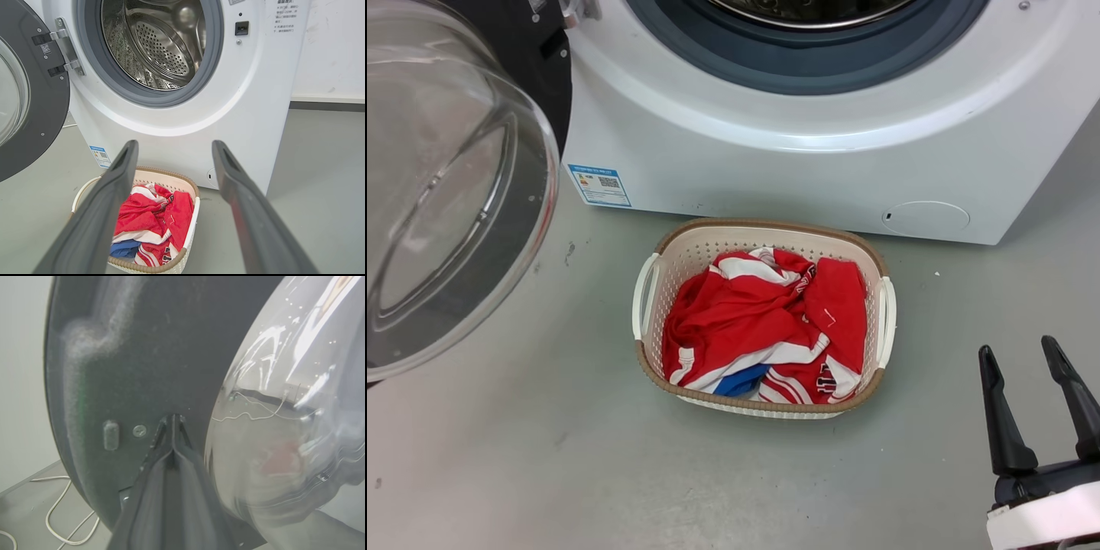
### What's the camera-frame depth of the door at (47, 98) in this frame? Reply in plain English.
The distance from the camera to the door at (47, 98) is 43.7 centimeters.

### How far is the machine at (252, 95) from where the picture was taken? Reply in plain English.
From the viewpoint of this photo, the machine at (252, 95) is 37.9 centimeters away.

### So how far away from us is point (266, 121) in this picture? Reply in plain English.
Point (266, 121) is at a depth of 40.7 centimeters.

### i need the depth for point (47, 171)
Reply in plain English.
The range from the camera to point (47, 171) is 81.6 centimeters.

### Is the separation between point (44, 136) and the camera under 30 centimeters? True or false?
false

